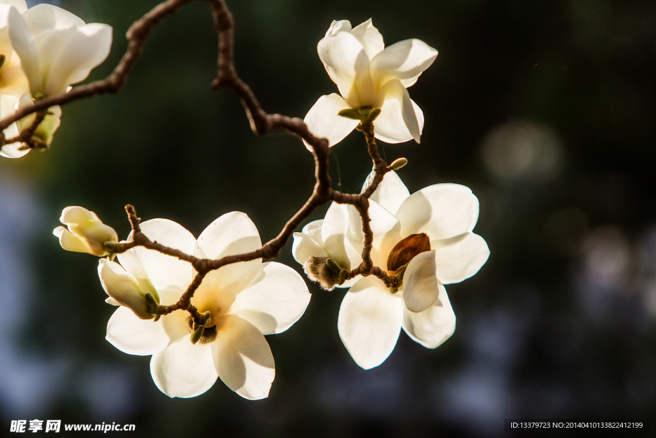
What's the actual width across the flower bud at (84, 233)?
roughly 0.9 in
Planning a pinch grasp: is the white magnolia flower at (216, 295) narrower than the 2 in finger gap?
no
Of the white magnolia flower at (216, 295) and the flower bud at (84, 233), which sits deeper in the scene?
the white magnolia flower
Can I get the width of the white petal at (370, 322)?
roughly 1.6 in
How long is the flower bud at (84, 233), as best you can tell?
roughly 1.3 in
